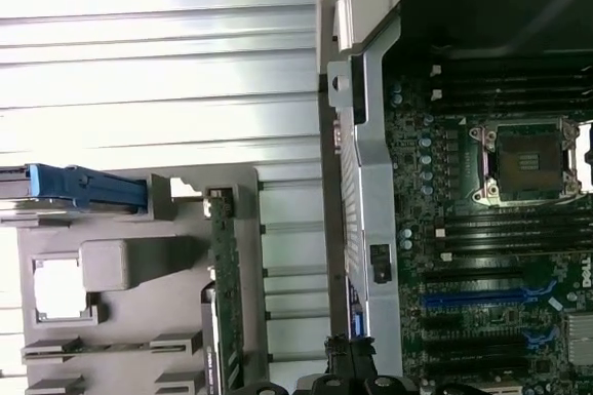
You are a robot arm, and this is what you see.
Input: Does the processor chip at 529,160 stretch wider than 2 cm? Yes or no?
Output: yes
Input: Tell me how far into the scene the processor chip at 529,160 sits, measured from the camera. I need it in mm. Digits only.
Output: 351
